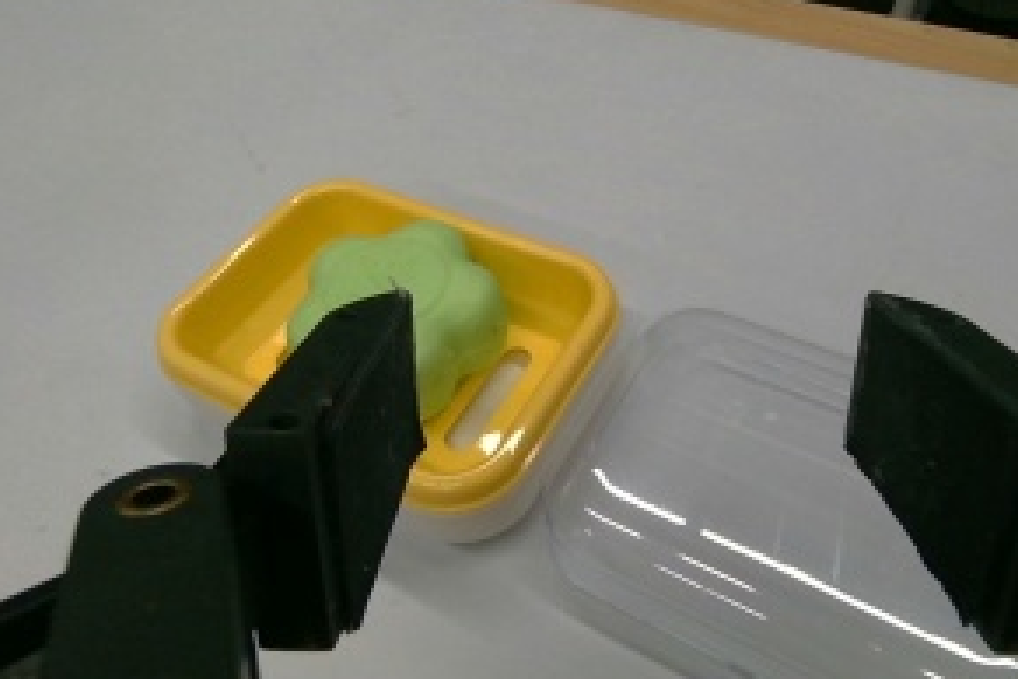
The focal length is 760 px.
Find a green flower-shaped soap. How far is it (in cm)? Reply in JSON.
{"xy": [414, 260], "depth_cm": 23.2}
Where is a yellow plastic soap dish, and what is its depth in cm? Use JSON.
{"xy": [481, 470], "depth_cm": 19.6}
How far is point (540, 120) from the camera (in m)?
0.349
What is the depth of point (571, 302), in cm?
24.6
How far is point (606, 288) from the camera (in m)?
0.232
